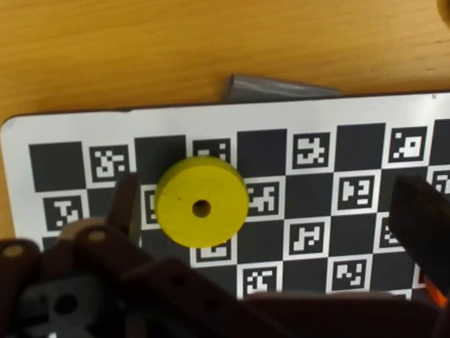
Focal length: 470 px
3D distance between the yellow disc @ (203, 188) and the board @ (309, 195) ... 0.047 m
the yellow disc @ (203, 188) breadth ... 0.037 m
